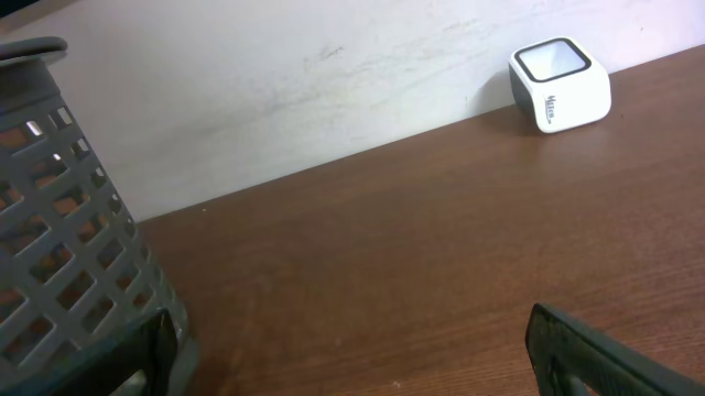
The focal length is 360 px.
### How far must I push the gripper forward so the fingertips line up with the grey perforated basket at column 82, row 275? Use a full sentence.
For the fingertips to be even with the grey perforated basket, the arm must advance 12.2 cm.

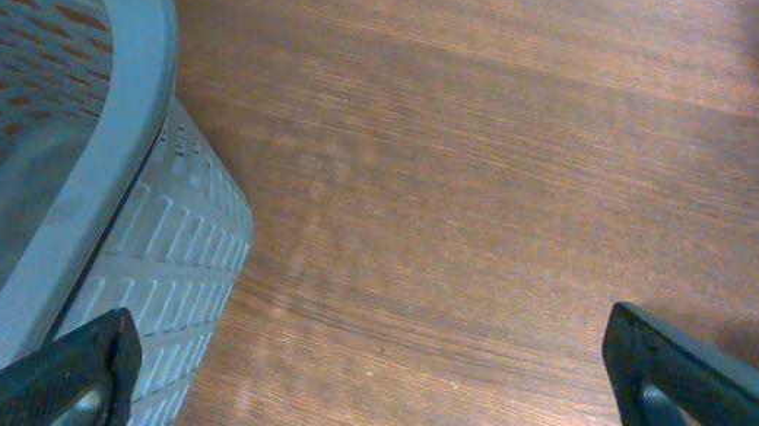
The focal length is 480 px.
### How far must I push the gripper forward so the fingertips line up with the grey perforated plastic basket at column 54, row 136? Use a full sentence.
For the fingertips to be even with the grey perforated plastic basket, the arm must advance 30.8 cm.

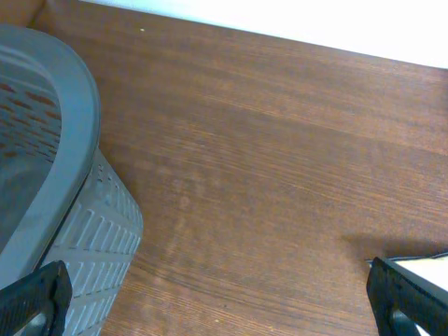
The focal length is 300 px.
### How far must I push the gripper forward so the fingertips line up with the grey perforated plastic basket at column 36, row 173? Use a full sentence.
For the fingertips to be even with the grey perforated plastic basket, the arm must advance 30.1 cm.

